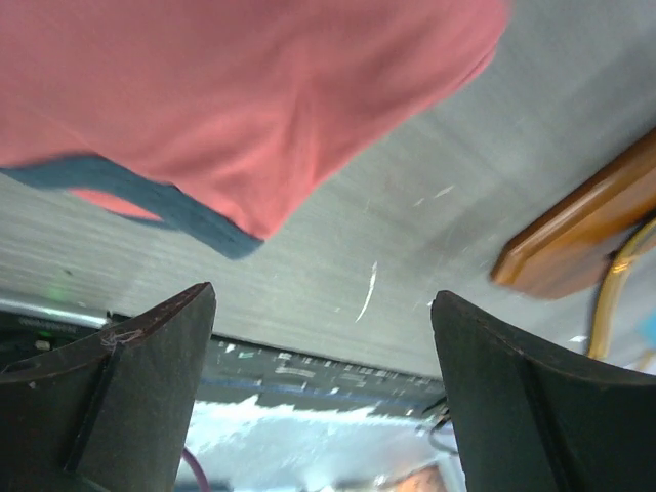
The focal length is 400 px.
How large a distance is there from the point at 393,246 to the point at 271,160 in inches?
4.66

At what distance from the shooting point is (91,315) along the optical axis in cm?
26.9

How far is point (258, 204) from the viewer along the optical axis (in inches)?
9.04

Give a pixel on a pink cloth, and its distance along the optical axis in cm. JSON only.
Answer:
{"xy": [256, 92], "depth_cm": 18.0}

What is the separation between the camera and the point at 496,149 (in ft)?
0.79

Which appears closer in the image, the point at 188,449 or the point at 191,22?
the point at 191,22

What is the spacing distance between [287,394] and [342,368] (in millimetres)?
69

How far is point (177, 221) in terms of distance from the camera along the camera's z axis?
8.81 inches

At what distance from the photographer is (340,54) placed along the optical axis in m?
0.17

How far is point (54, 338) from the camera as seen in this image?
26.0 cm

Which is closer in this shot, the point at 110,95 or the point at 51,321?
the point at 110,95

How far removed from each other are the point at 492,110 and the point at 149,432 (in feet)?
0.71

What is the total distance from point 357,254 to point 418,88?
0.12 metres

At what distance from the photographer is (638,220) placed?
12.12 inches

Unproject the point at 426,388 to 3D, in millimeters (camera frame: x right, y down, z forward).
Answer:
(134, 191, 544)

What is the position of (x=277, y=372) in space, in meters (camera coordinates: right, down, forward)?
(-0.051, 0.124, 0.399)

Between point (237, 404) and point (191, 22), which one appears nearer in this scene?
point (191, 22)

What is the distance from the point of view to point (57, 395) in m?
0.06
